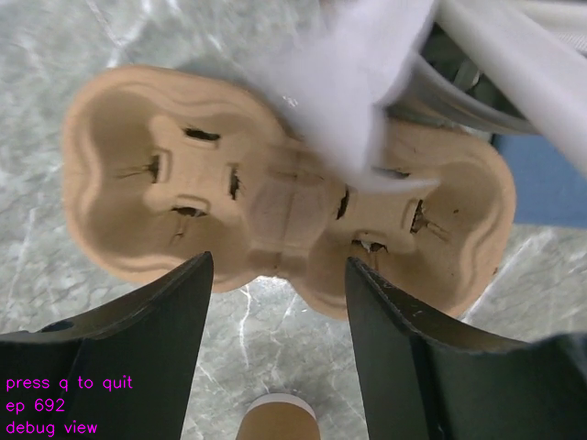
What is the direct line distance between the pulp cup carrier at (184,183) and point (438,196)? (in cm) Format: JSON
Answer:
{"result_cm": 14.8}
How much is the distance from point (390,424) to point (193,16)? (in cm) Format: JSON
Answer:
{"result_cm": 22.4}
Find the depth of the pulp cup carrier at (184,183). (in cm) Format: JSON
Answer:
{"result_cm": 21.5}
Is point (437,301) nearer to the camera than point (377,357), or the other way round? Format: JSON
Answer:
{"result": "point (377,357)"}
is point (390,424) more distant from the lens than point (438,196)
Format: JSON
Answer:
{"result": false}
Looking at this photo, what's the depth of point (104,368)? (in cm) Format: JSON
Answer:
{"result_cm": 6.7}
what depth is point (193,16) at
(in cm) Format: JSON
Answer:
{"result_cm": 20.7}
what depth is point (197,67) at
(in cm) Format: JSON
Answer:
{"result_cm": 21.7}
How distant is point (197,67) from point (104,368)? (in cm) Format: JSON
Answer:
{"result_cm": 19.4}
